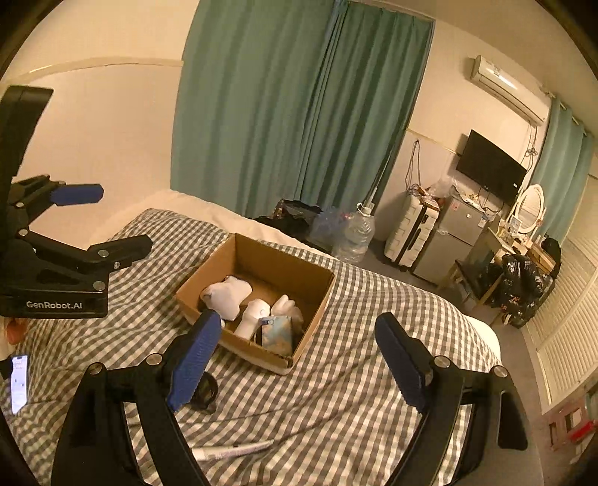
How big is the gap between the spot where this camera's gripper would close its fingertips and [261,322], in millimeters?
283

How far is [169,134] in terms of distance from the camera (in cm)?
73.8

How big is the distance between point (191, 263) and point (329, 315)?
0.332 meters

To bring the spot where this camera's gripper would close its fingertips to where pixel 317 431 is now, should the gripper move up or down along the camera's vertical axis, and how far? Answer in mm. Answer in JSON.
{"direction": "down", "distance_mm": 235}

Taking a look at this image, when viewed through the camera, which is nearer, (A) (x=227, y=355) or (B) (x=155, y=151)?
(A) (x=227, y=355)

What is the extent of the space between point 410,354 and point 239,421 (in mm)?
333

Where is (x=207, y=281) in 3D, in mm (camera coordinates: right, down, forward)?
(-172, 56, 416)

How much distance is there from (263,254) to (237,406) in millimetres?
295

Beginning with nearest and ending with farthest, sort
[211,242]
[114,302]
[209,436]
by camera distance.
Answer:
[209,436] < [114,302] < [211,242]

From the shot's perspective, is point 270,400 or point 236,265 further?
point 236,265

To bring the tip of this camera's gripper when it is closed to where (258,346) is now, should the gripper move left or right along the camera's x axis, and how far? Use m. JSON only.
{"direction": "left", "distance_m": 0.056}

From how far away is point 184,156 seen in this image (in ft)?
2.960

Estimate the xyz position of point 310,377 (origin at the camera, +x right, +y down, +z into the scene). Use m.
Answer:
(0.024, 0.212, 0.348)

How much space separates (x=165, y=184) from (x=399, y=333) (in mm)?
1019

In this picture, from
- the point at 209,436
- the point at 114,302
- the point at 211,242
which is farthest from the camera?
the point at 211,242

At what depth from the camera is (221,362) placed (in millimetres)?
358

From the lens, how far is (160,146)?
72.2 cm

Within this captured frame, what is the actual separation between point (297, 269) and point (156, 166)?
2.453 feet

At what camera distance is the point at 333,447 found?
0.244 meters

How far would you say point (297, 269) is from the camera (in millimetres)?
440

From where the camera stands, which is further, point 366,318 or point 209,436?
point 366,318

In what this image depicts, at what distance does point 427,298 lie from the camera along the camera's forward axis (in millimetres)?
430

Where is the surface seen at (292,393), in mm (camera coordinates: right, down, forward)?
(-6, 235, 329)

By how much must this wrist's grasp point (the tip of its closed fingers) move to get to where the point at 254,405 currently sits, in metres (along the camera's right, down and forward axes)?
(-0.069, 0.212, 0.178)

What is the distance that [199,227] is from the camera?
0.601 metres

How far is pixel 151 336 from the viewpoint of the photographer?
1.124 feet

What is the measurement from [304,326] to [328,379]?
109 mm
